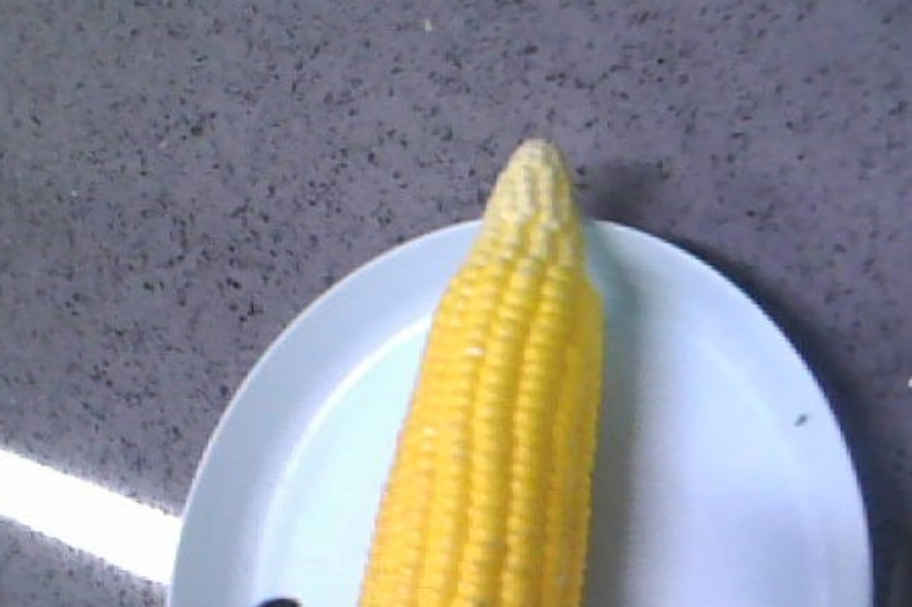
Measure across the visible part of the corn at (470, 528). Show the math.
Actual size ≈ 4.6 cm
Edges: (379, 514), (587, 547)
Size in pixels = √((587 − 379)² + (547 − 514)²) = 211 px
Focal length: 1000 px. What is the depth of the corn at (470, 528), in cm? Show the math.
Depth = focal length × actual size / size in pixels = 1000 × 4.6 / 211 = 21.8 cm
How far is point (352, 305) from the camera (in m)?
0.268
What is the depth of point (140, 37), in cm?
35.8
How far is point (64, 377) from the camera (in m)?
0.334
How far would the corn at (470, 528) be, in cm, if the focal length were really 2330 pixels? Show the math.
Depth = focal length × actual size / size in pixels = 2330 × 4.6 / 211 = 50.8 cm
